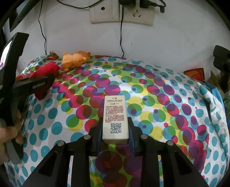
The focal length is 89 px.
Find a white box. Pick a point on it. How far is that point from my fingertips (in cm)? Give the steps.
Where the fingertips would meet: pixel (115, 122), depth ≈ 12.9 cm
White box: pixel (115, 115), depth ≈ 10.5 cm
Forward = object depth - fingertip depth = 10.5 - 12.9 = -2.4 cm
Right of the fingertips ≈ -0.1 cm
Down from the fingertips ≈ -1.6 cm
Straight-line distance = √(forward² + right² + down²) = √((-2.4)² + (-0.1)² + (-1.6)²) = 2.9 cm
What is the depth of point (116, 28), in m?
0.185
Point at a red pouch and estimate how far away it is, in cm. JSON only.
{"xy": [46, 71], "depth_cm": 15.5}
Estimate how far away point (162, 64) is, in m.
0.225
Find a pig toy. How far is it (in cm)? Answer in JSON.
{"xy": [76, 58], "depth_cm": 19.7}
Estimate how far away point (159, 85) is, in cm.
17.7
